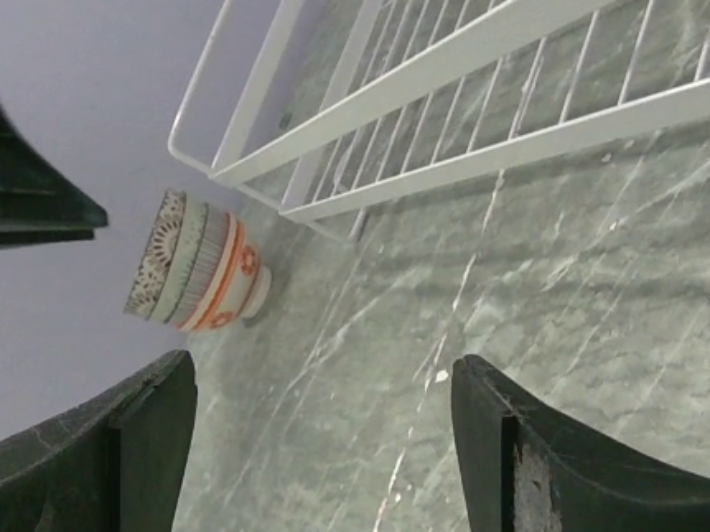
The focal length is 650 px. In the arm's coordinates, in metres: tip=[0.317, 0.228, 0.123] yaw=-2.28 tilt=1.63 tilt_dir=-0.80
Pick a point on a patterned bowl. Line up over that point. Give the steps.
Patterned bowl: at (201, 279)
Spot straight below the gripper: (657, 494)
Gap right in the picture ≈ -0.268 m
Gap up in the picture ≈ 0.280 m
Picture right, in the arm's axes = (cos(yaw), sin(yaw)) = (cos(-2.28), sin(-2.28)) = (-0.651, -0.759)
Picture up, in the arm's axes = (-sin(yaw), cos(yaw)) = (0.759, -0.651)
Move = gap right × picture right + gap up × picture up = -0.268 × (-0.651, -0.759) + 0.280 × (0.759, -0.651) = (0.387, 0.021) m
Goal = tip + move = (0.317, 0.228) + (0.387, 0.021) = (0.704, 0.249) m
Length of the move = √(0.387² + 0.021²) = 0.388 m
Lined up before the move (within 0.02 m)? 0.388 ≥ 0.02, so no
